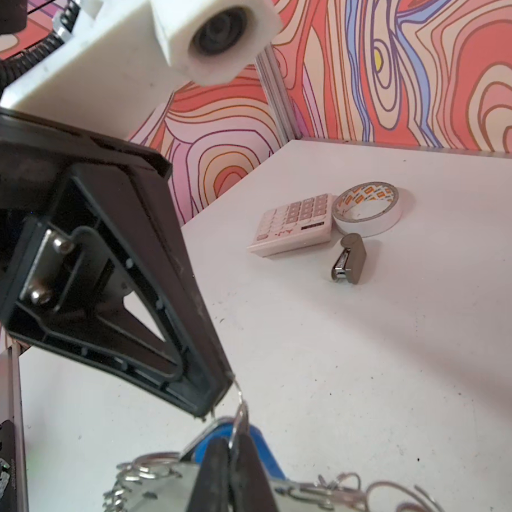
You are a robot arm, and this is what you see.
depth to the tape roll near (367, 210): 51.5 cm
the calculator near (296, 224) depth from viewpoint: 55.8 cm
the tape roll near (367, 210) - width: 8.7 cm
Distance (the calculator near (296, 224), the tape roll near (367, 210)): 10.0 cm
